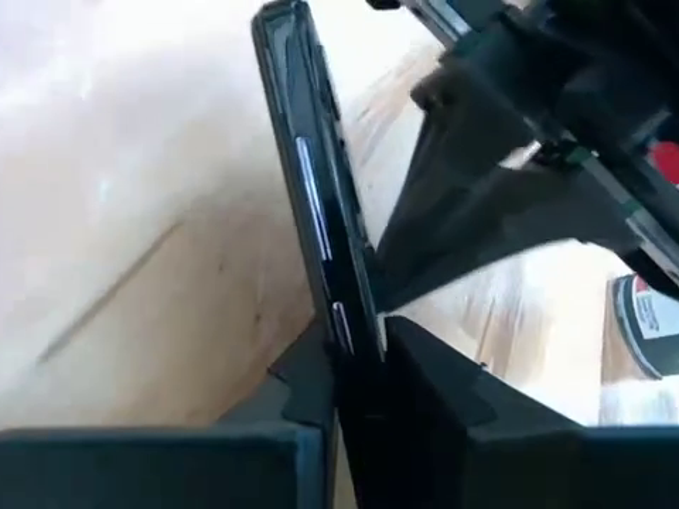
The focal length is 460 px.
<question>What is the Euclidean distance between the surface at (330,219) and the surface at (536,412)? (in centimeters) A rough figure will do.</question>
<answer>approx 4 cm</answer>
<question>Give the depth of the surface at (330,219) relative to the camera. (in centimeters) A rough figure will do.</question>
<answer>8 cm, roughly.</answer>
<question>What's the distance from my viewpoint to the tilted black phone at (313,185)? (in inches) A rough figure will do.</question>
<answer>Close to 3 in.</answer>
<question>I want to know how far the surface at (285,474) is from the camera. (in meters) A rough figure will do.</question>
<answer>Approximately 0.04 m.</answer>
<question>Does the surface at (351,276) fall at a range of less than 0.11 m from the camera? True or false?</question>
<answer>True</answer>
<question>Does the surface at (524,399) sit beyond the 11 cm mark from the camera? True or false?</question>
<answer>False</answer>
